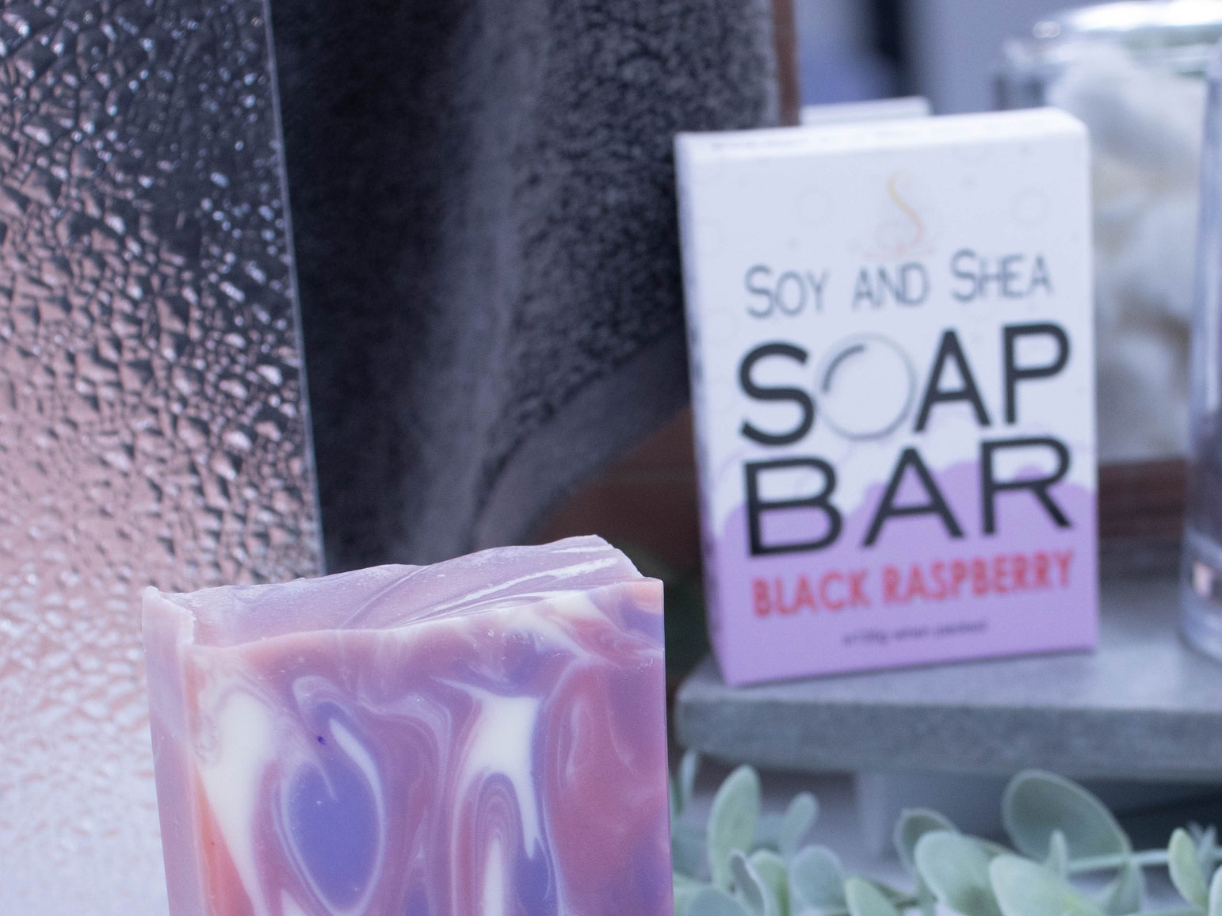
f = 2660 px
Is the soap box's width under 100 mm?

Yes

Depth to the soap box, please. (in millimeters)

441 mm

